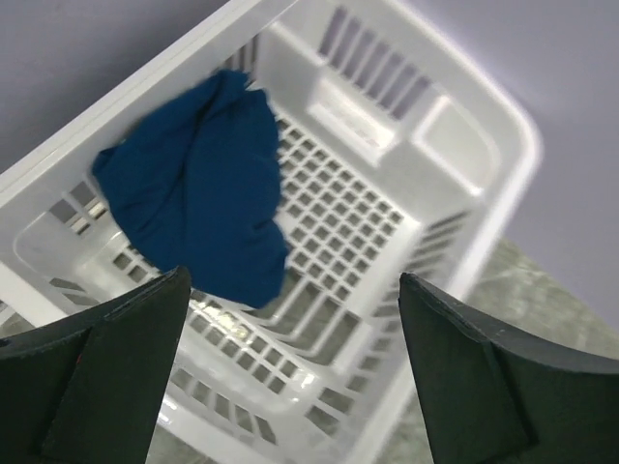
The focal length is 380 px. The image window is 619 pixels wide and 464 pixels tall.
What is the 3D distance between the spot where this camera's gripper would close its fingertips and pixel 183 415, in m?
0.15

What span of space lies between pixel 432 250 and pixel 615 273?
0.25m

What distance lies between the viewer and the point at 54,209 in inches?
11.57

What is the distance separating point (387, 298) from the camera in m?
0.41

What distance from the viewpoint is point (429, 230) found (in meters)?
0.44

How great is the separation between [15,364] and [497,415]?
87mm

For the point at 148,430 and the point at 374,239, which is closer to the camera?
the point at 148,430

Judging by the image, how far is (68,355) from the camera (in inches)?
2.97

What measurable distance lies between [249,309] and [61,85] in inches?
10.03

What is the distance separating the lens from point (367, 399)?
290mm

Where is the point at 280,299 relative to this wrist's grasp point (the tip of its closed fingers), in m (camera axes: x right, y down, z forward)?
(-0.023, 0.052, 0.257)

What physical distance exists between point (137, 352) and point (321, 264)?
32.5 cm

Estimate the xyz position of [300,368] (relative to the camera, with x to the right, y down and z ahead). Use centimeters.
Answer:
(-0.8, 13.9, 39.1)

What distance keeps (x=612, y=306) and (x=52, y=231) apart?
64.9 cm

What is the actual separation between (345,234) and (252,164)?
14.3 cm

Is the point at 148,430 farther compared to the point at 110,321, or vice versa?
the point at 148,430

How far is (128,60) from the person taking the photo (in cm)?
33.3

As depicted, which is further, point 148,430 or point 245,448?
point 245,448

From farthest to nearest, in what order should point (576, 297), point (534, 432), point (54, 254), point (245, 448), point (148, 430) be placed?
1. point (576, 297)
2. point (54, 254)
3. point (245, 448)
4. point (148, 430)
5. point (534, 432)

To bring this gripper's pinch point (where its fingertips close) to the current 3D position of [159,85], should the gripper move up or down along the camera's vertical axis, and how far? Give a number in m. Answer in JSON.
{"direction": "up", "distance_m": 0.136}

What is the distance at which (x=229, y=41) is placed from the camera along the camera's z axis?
1.120ft

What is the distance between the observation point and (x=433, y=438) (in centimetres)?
10.9

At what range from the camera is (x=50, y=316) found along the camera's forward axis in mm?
231

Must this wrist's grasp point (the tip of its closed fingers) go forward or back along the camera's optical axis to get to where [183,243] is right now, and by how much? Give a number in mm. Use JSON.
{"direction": "forward", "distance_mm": 173}

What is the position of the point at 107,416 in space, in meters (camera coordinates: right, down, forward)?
(-0.048, 0.044, 0.091)

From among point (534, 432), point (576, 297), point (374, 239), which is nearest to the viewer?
point (534, 432)

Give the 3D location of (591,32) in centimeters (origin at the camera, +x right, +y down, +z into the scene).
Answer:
(23.0, -16.4, 30.5)
